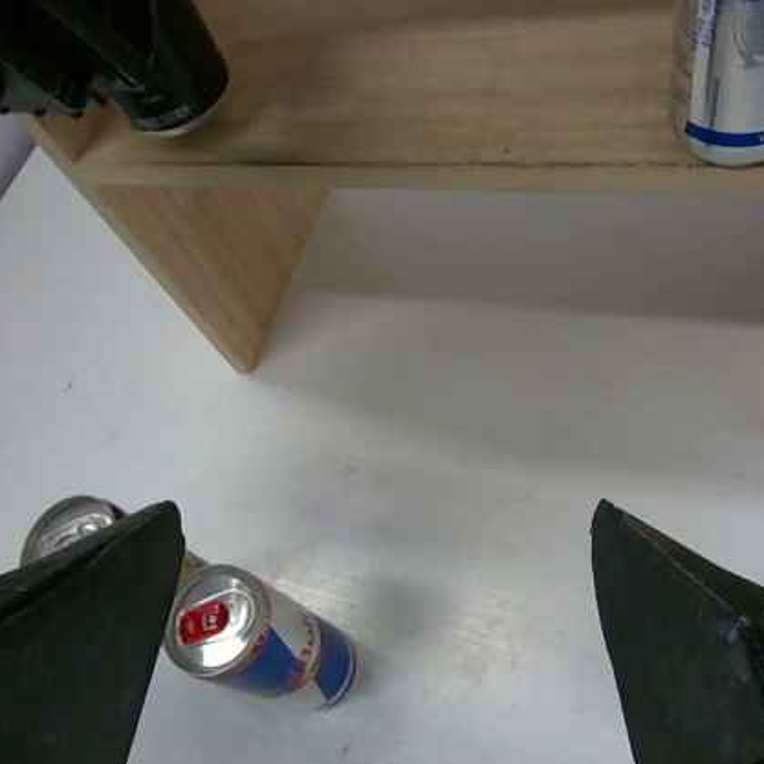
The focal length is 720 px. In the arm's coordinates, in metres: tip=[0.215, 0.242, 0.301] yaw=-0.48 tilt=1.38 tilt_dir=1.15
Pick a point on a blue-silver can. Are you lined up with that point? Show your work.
Blue-silver can: at (750, 65)
Going straight down, the gripper lands at: (554, 709)
Error right in the picture ≈ 0.107 m
Error up in the picture ≈ 0.160 m
Picture right, in the arm's axes = (cos(yaw), sin(yaw)) = (cos(-0.48), sin(-0.48)) = (0.887, -0.462)
Picture up, in the arm's axes = (-sin(yaw), cos(yaw)) = (0.462, 0.887)
Move = error right × picture right + error up × picture up = 0.107 × (0.887, -0.462) + 0.160 × (0.462, 0.887) = (0.169, 0.092) m
New position = tip + move = (0.215, 0.242) + (0.169, 0.092) = (0.384, 0.334) m
Length of the move = √(0.169² + 0.092²) = 0.192 m
Lined up (within 0.02 m)? 0.192 ≥ 0.02, so no
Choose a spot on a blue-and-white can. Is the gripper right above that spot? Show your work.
Blue-and-white can: at (237, 633)
Going straight down, the gripper lands at: (554, 709)
Error right in the picture ≈ -0.123 m
Error up in the picture ≈ 0.019 m
Picture right, in the arm's axes = (cos(yaw), sin(yaw)) = (cos(-0.48), sin(-0.48)) = (0.887, -0.462)
Picture up, in the arm's axes = (-sin(yaw), cos(yaw)) = (0.462, 0.887)
Move = error right × picture right + error up × picture up = -0.123 × (0.887, -0.462) + 0.019 × (0.462, 0.887) = (-0.100, 0.074) m
New position = tip + move = (0.215, 0.242) + (-0.100, 0.074) = (0.115, 0.316) m
Length of the move = √((-0.100)² + 0.074²) = 0.124 m
Lined up (within 0.02 m)? 0.124 ≥ 0.02, so no
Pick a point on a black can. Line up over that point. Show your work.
Black can: at (187, 81)
Going straight down, the gripper lands at: (554, 709)
Error right in the picture ≈ -0.112 m
Error up in the picture ≈ 0.237 m
Picture right, in the arm's axes = (cos(yaw), sin(yaw)) = (cos(-0.48), sin(-0.48)) = (0.887, -0.462)
Picture up, in the arm's axes = (-sin(yaw), cos(yaw)) = (0.462, 0.887)
Move = error right × picture right + error up × picture up = -0.112 × (0.887, -0.462) + 0.237 × (0.462, 0.887) = (0.010, 0.262) m
New position = tip + move = (0.215, 0.242) + (0.010, 0.262) = (0.225, 0.504) m
Length of the move = √(0.010² + 0.262²) = 0.262 m
Lined up before moving (within 0.02 m)? 0.262 ≥ 0.02, so no
